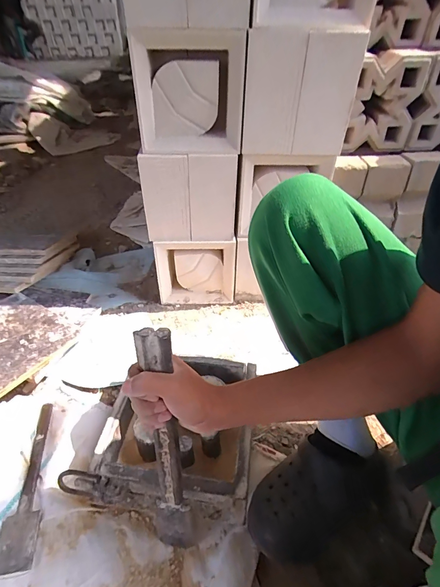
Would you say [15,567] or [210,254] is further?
[210,254]

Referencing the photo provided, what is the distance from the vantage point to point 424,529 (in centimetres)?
41.9

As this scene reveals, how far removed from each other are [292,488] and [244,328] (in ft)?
1.362

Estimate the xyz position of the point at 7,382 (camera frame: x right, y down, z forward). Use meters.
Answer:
(-0.419, 0.177, 0.647)

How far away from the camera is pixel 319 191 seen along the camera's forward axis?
36.6 centimetres

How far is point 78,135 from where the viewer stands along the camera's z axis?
2.031m

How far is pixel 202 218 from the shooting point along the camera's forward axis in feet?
2.529

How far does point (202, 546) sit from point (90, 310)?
58.3 cm

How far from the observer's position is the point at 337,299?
380 mm

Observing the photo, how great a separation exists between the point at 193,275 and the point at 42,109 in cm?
166.8

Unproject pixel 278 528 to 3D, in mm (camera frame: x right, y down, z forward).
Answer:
(84, 334, 466)

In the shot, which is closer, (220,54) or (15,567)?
(15,567)

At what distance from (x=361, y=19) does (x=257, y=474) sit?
0.808 meters

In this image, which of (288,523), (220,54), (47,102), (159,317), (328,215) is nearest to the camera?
(328,215)

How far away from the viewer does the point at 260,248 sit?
395mm

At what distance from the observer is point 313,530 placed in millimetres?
483

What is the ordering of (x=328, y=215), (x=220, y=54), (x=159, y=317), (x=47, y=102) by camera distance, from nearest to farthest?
(x=328, y=215) → (x=220, y=54) → (x=159, y=317) → (x=47, y=102)

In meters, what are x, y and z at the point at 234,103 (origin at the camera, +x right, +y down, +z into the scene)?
(0.028, -0.372, 0.640)

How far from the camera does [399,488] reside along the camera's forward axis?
1.666 ft

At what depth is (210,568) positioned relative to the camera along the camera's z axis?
0.471 meters

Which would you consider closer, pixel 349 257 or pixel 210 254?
pixel 349 257

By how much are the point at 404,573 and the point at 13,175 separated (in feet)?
6.172

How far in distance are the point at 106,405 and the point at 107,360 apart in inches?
4.12
